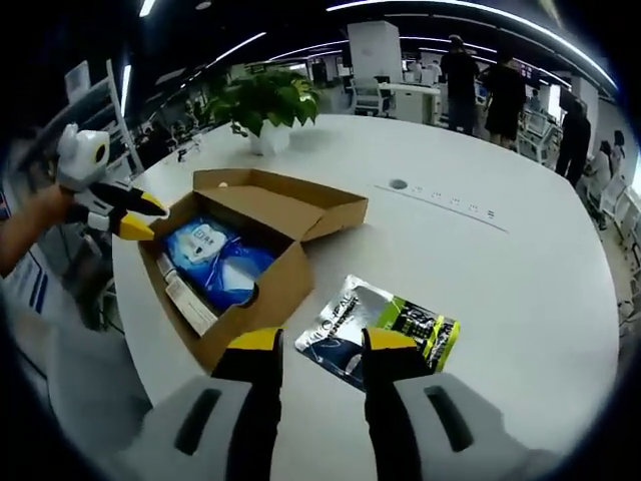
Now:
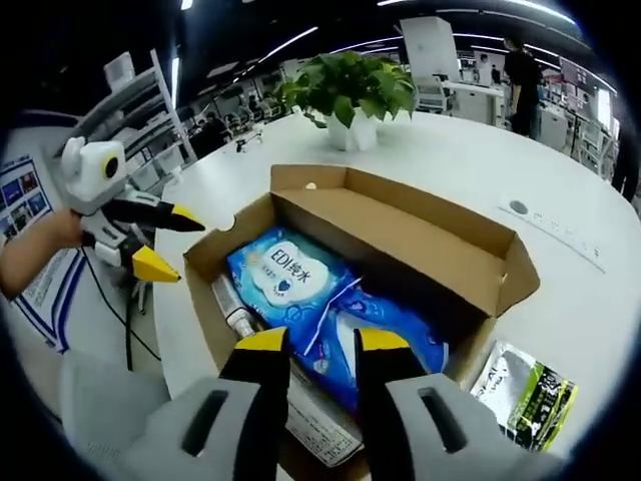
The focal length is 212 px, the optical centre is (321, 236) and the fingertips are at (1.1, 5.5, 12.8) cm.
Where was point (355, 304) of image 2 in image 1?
[234, 251]
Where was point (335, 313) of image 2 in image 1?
[223, 258]
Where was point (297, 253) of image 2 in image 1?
[209, 229]
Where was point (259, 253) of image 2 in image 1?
[187, 233]
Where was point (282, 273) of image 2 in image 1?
[199, 243]
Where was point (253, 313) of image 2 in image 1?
[180, 269]
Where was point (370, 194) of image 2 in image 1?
[264, 186]
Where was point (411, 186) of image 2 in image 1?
[291, 177]
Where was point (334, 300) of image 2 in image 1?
[222, 251]
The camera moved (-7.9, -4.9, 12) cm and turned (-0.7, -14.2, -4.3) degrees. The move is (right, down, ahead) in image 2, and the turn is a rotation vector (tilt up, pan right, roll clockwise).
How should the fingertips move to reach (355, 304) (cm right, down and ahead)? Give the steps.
Match in image 1: (234, 251)
Lens distortion: too large to triangulate
Estimated depth ~ 17.7 cm
Right of the camera ~ 3.0 cm
Down from the camera ~ 5.9 cm
From the fingertips = (right, down, depth) - fingertips = (3.0, 5.9, 17.7) - (1.1, 5.5, 12.8) = (1.9, 0.4, 4.9) cm
Between the fingers? no
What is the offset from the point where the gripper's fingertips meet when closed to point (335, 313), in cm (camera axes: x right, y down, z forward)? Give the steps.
Match in image 1: (223, 258)
Lens distortion: small
Without the rotation = (223, 258) rotated by (0.7, 14.2, 4.3) degrees = (280, 249)
Shift in y = 249 - 313 = -64 px
Pixels from centre = 249 - 236 = 13 px
Depth = (focal length * move down - pixels from centre * move ahead) / shift = (212 * (-4.9) - 13 * 12) / (-64) = (-1038.8 - 156) / (-64) = -1194.8 / (-64) = 18.7 cm
Right of the camera ~ 1.3 cm
Down from the camera ~ 7.1 cm
From the fingertips = (right, down, depth) - fingertips = (1.3, 7.1, 18.7) - (1.1, 5.5, 12.8) = (0.2, 1.6, 5.9) cm
Between the fingers? no
